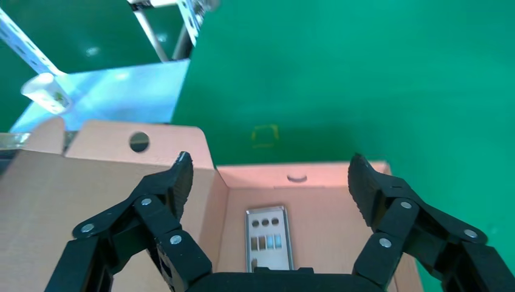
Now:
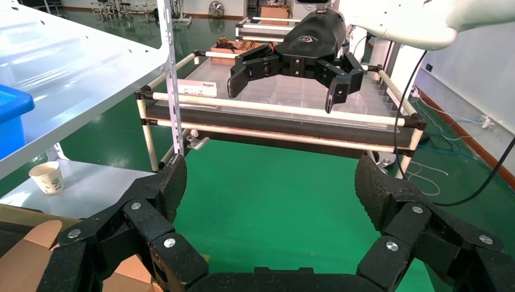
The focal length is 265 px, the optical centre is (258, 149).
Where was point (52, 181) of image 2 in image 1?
[54, 97]
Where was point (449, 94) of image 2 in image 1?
out of view
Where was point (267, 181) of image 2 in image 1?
[321, 27]
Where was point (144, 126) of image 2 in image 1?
[136, 14]
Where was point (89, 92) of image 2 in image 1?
out of view
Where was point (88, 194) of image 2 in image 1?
[101, 104]
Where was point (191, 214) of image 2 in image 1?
[233, 87]
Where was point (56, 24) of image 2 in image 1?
out of view
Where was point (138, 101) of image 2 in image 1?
out of view
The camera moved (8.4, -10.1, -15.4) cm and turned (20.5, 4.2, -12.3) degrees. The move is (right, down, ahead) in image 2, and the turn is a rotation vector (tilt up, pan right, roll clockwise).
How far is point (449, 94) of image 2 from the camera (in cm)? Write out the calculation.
In image 1: out of view, so can't triangulate
Depth ≈ 260.6 cm
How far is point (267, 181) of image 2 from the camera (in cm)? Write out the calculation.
In image 1: (321, 27)
Lens distortion: small
Without the rotation = (321, 27) rotated by (-20.5, -4.2, 12.3) degrees = (309, 142)
Parallax in x = 309 − 267 = 42 px
Pixels from centre = 309 − 258 = 51 px
Depth = (focal length × move right − pixels from centre × move ahead) ÷ parallax = (265 × 8.4 − 51 × (-15.4)) ÷ 42 = (2226 − (-785.4)) ÷ 42 = 3011.4 ÷ 42 = 71.7 cm
